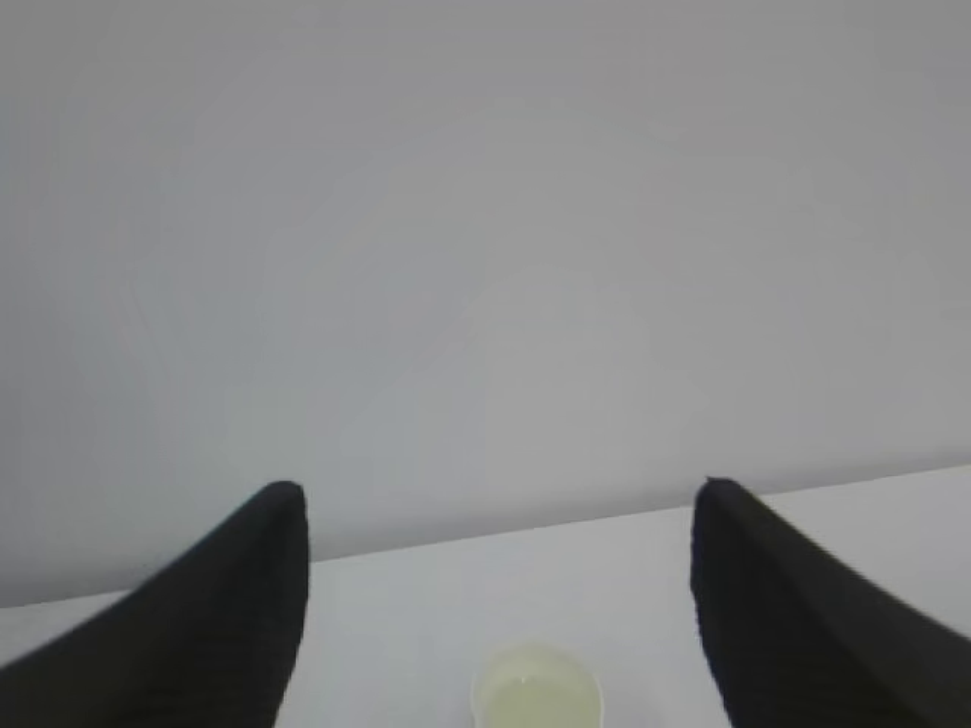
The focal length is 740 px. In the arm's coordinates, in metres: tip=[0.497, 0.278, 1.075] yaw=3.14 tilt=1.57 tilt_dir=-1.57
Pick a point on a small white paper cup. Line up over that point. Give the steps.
Small white paper cup: pixel (534, 701)
Where the gripper would land: below the image
Error right in the image: about 0.016 m
Error up in the image: about 0.196 m
Image right, in the arm's axes = (cos(yaw), sin(yaw)) = (cos(3.14), sin(3.14)) = (-1.000, 0.002)
Image up, in the arm's axes = (-sin(yaw), cos(yaw)) = (-0.002, -1.000)
Move = error right * image right + error up * image up = 0.016 * (-1.000, 0.002) + 0.196 * (-0.002, -1.000) = (-0.016, -0.196) m
New position = tip + move = (0.497, 0.278) + (-0.016, -0.196) = (0.481, 0.082) m
Length of the move = sqrt((-0.016)^2 + (-0.196)^2) = 0.197 m
Lined up already (within 0.02 m)? 0.197 >= 0.02, so no
